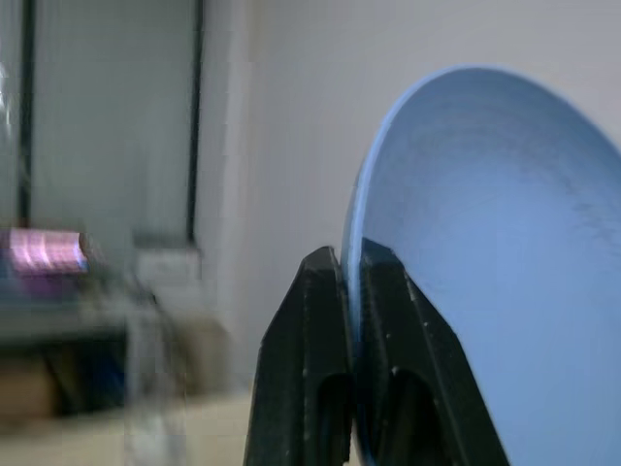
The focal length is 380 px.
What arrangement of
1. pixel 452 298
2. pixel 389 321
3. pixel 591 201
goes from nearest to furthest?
pixel 389 321
pixel 452 298
pixel 591 201

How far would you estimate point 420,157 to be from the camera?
0.430 ft

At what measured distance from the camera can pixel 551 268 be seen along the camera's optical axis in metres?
0.16

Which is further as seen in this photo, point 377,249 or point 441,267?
point 441,267

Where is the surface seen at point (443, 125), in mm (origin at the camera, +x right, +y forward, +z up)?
(49, 135, 38)

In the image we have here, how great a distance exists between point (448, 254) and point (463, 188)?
0.091 feet

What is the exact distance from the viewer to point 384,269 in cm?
7.3

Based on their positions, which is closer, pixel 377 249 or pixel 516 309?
pixel 377 249

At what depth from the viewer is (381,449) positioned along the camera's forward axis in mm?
65

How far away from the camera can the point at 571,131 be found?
0.514 ft

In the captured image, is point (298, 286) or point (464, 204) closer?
point (298, 286)

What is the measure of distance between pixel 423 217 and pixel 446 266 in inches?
0.73

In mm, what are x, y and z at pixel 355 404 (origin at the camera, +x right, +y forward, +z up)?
(9, 67, -30)

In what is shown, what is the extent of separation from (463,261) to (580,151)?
0.263 feet

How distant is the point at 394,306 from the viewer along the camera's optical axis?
0.221 feet

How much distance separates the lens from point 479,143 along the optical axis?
14.5cm

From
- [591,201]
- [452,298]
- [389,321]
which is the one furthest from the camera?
[591,201]

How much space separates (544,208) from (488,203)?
0.04 m

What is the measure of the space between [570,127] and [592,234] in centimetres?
5.0

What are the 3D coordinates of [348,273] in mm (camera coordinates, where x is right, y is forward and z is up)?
(9, 78, -8)

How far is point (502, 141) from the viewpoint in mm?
150

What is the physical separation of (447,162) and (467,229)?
0.03 metres

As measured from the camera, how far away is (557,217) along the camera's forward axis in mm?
166
